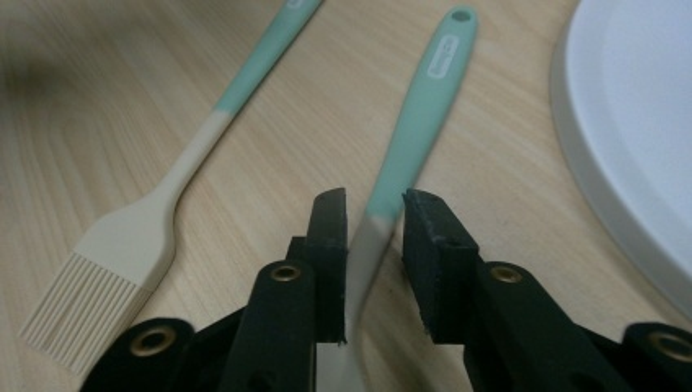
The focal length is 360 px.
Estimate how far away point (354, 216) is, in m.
0.10
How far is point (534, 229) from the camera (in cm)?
11.3
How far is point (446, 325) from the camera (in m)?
0.07
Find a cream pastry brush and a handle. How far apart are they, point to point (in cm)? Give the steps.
Cream pastry brush: pixel (111, 273), depth ≈ 11.3 cm
Handle: pixel (441, 71), depth ≈ 13.4 cm
Offset across the image ≈ 13.2 cm
Depth offset = 13.4 − 11.3 = 2.1 cm
Total distance = √(offset across the image² + depth offset²) = √(13.2² + 2.1²) = 13.4 cm
